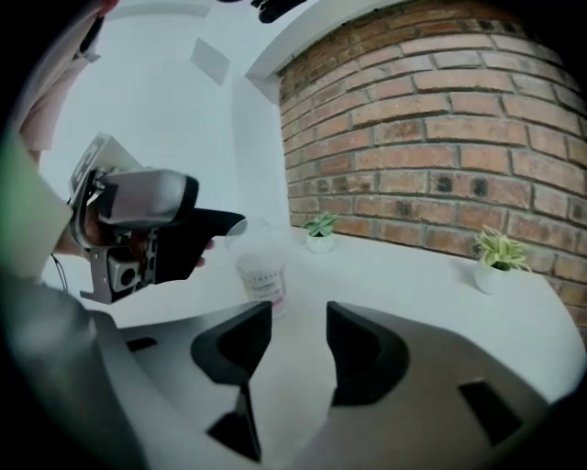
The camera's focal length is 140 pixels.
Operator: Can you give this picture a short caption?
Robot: Robot grippers at a white table
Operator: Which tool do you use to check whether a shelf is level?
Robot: A spirit level
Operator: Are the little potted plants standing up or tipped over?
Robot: Standing upright
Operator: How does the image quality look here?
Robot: It's bright but a bit soft, with fisheye distortion and dark corners.
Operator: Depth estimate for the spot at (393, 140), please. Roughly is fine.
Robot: 24 cm
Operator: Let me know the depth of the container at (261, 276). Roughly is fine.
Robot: 12 cm
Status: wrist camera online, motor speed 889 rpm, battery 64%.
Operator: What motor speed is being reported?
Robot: 889 rpm
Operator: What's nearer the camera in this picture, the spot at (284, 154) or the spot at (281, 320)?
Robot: the spot at (281, 320)
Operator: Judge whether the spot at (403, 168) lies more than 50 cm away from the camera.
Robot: no
